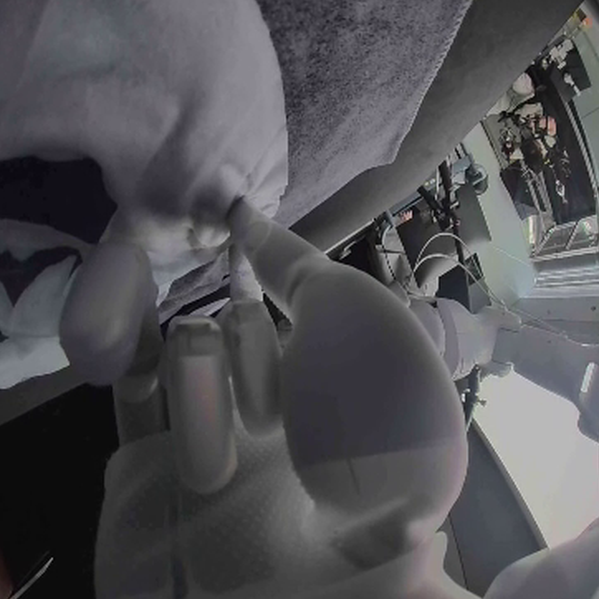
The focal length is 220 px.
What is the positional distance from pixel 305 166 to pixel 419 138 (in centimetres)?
14.3

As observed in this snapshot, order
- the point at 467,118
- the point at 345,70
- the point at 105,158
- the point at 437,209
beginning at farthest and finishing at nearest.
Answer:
the point at 437,209
the point at 467,118
the point at 345,70
the point at 105,158

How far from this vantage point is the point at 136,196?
5.9 centimetres

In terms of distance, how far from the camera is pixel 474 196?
1.036m

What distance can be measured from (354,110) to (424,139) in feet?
0.504

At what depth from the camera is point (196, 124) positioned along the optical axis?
0.175 feet

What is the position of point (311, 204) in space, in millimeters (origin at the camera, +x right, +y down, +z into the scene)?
(11, -64, 180)

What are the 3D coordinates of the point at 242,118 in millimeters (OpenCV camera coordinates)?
(-18, -47, 62)

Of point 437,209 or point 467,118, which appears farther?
point 437,209

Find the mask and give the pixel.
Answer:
(55, 148)

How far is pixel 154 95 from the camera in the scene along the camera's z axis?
0.037m

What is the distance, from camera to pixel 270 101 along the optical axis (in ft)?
0.204

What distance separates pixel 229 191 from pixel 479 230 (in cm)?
145.6

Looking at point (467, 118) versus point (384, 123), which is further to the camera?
point (467, 118)

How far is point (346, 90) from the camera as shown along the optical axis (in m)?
0.075

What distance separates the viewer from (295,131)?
0.280ft

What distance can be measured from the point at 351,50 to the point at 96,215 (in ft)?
0.317

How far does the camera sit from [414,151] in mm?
205
